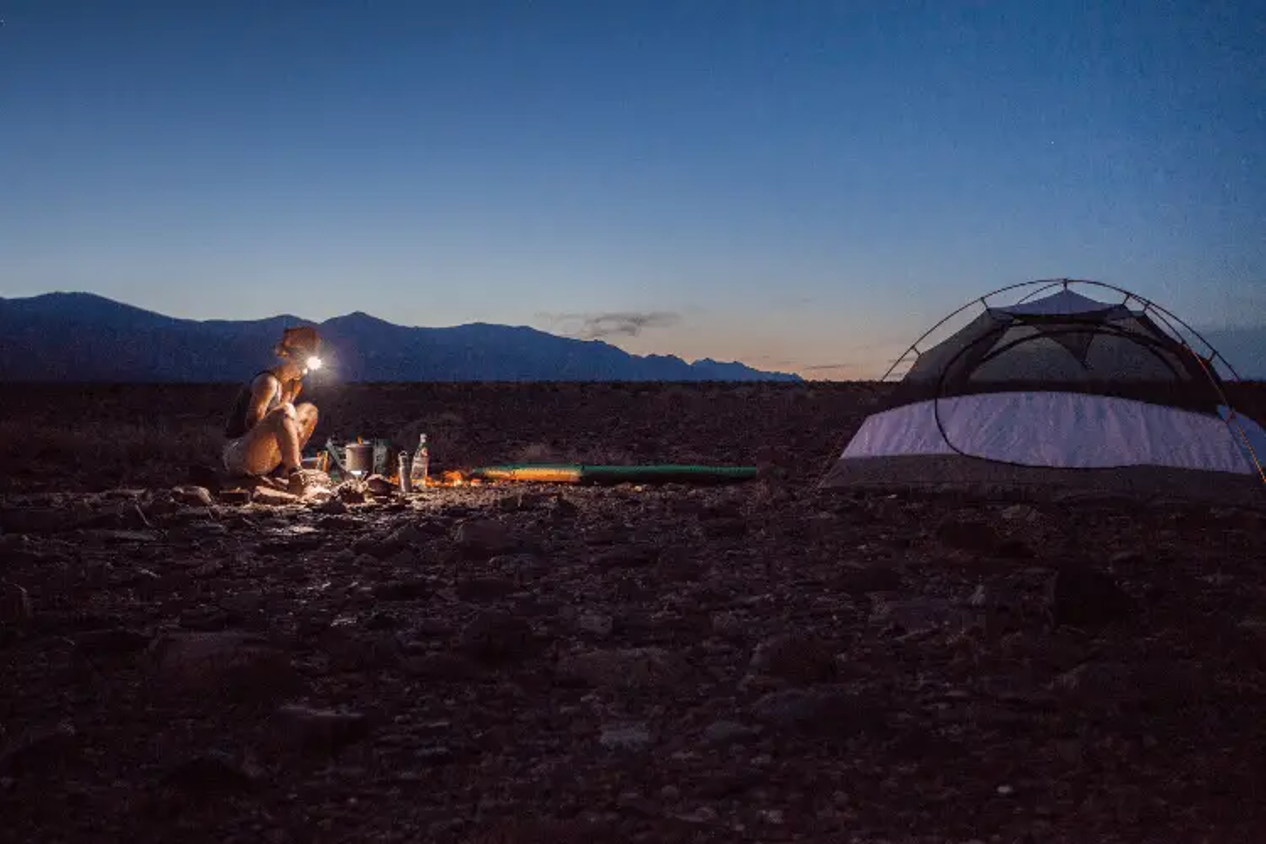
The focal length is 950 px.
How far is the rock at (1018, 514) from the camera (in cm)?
905.9
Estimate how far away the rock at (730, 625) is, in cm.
537.5
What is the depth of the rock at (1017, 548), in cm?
731.6
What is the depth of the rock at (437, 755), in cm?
360.1
